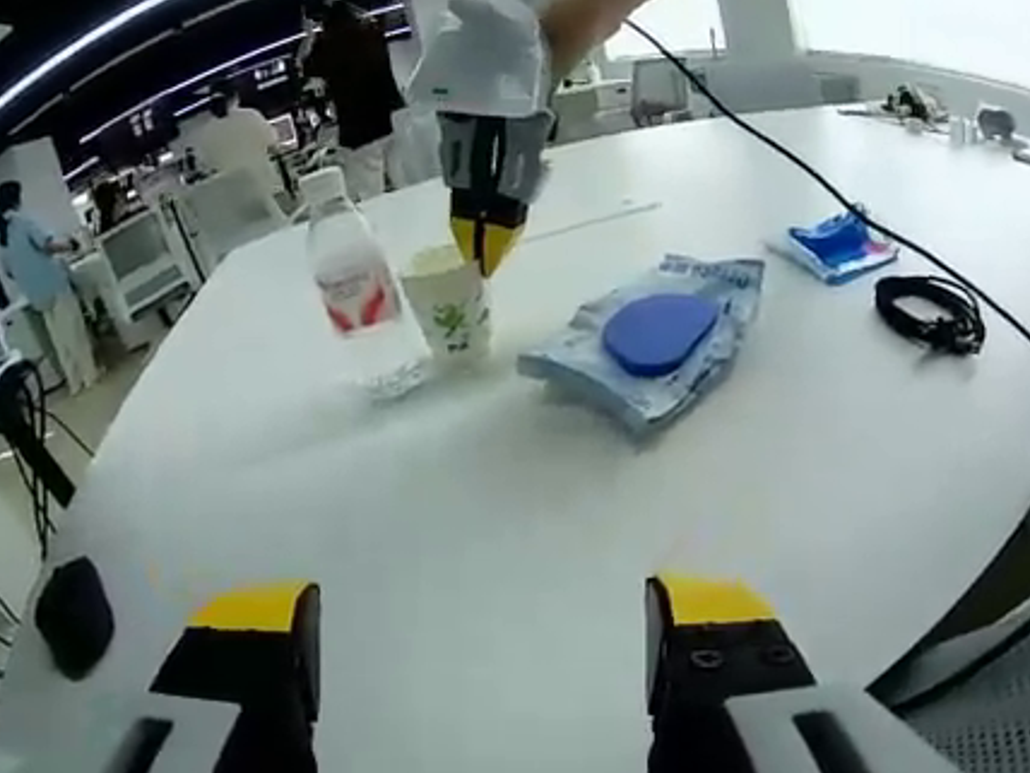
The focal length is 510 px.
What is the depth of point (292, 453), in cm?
35.9
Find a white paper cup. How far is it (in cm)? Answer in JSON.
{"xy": [448, 302], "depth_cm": 36.9}
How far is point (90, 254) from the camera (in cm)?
241.7
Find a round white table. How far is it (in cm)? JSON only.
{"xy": [492, 559], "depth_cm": 24.3}
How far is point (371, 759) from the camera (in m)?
0.160
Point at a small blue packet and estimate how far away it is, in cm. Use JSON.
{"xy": [833, 244], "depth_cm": 40.4}
